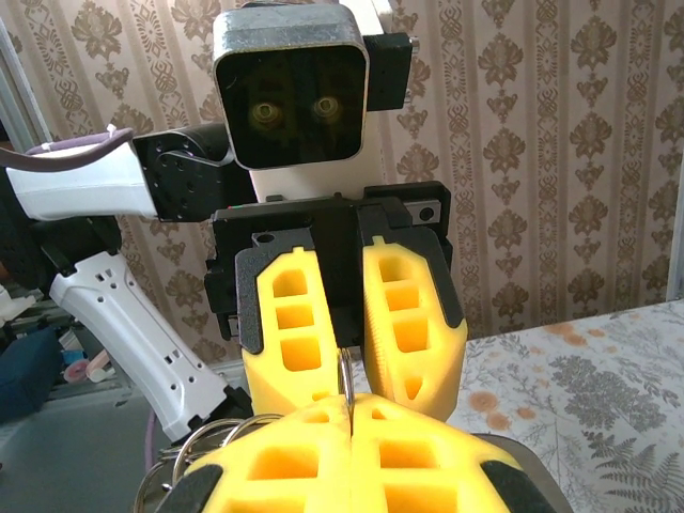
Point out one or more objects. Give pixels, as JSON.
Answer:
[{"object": "keyring", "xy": [346, 374]}]

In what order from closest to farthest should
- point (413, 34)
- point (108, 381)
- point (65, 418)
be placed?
point (413, 34), point (65, 418), point (108, 381)

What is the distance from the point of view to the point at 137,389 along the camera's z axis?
0.736 metres

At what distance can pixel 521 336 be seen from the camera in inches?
27.01

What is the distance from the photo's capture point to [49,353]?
808 mm

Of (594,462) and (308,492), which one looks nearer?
(308,492)

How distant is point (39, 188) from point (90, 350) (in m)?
0.595

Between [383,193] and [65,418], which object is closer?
[383,193]

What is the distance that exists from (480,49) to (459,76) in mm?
47

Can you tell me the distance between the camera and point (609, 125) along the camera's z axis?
66.3cm

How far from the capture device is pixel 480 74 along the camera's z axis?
62.6cm

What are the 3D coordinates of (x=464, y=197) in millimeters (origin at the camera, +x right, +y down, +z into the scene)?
(197, -98, 691)

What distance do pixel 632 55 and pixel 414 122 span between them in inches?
13.59

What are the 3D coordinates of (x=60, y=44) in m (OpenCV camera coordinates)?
(-0.398, -0.296, 0.577)

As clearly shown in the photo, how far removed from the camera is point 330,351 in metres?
0.113

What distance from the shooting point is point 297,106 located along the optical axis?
0.423 ft

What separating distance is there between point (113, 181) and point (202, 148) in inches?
3.59

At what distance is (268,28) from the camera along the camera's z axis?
0.114 m
